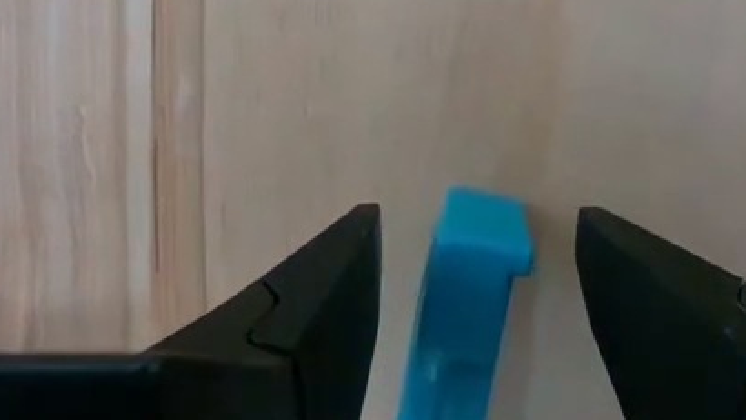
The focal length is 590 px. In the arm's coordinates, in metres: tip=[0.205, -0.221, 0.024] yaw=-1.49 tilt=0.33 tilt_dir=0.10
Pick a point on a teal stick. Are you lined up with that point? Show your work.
Teal stick: pixel (461, 330)
Going straight down, the gripper lands at: (475, 237)
Offset right in the image ≈ -0.004 m
Offset up in the image ≈ -0.015 m
Image right, in the arm's axes = (cos(yaw), sin(yaw)) = (cos(-1.49), sin(-1.49)) = (0.081, -0.997)
Image up, in the arm's axes = (-sin(yaw), cos(yaw)) = (0.997, 0.081)
Move = offset right · image right + offset up · image up = -0.004 · (0.081, -0.997) + (-0.015) · (0.997, 0.081) = (-0.015, 0.003) m
New position = tip + move = (0.205, -0.221) + (-0.015, 0.003) = (0.190, -0.218) m
Length of the move = √((-0.015)² + 0.003²) = 0.015 m
Lined up (within 0.02 m)? 0.015 < 0.02, so yes
